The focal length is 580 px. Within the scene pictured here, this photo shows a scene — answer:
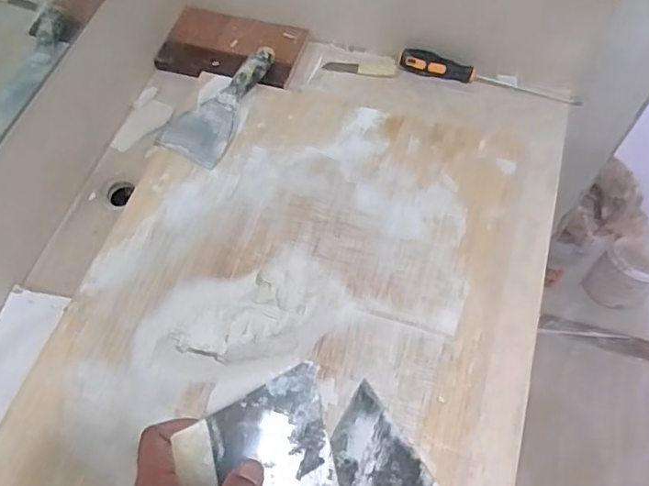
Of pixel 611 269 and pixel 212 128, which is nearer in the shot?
pixel 212 128

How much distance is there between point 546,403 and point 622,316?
13.03 inches

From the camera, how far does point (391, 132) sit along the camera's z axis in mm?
765

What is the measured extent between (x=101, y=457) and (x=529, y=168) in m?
0.596

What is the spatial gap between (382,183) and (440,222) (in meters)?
0.086

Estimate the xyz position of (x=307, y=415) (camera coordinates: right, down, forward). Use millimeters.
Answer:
(-11, 113, 381)

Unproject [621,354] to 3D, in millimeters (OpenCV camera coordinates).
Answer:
(721, 272, 1454)

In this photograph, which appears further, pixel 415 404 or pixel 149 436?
pixel 415 404

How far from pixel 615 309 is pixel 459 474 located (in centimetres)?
113.8

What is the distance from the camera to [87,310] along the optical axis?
640 millimetres

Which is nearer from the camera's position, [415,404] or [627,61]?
[415,404]

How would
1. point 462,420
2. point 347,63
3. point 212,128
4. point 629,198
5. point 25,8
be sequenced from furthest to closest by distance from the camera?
point 629,198, point 25,8, point 347,63, point 212,128, point 462,420

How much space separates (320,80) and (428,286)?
1.161 feet

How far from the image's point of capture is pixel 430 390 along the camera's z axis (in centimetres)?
60.2

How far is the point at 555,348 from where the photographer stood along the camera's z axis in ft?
4.796

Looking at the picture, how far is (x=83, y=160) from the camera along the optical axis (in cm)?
74.0

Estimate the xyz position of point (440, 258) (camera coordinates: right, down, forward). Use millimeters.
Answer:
(133, 17, 678)

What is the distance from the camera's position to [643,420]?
1.396 m

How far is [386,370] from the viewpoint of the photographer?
61.1 cm

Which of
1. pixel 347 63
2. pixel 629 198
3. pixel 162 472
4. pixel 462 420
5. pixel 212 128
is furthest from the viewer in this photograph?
pixel 629 198

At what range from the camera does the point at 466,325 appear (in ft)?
2.098

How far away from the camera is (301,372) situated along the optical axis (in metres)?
0.391

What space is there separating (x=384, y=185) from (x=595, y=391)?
39.30 inches
